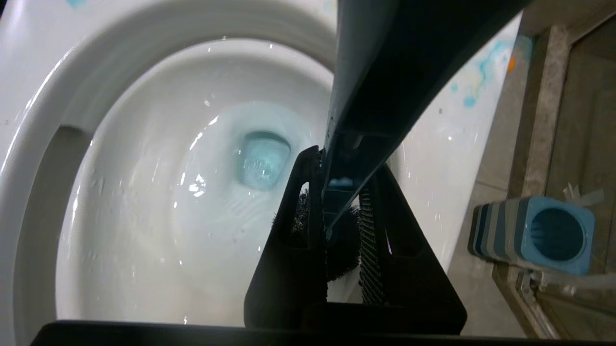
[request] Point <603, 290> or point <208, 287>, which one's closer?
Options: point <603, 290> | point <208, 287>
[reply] point <208, 287>
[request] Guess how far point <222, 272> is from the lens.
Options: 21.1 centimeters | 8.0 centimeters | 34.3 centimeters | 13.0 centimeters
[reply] 34.3 centimeters
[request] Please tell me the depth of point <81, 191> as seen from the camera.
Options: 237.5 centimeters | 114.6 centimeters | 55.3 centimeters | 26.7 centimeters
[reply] 26.7 centimeters
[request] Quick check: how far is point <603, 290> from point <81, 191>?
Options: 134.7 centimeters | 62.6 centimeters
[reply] 62.6 centimeters
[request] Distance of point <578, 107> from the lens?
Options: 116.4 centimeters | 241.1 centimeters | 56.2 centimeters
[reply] 56.2 centimeters
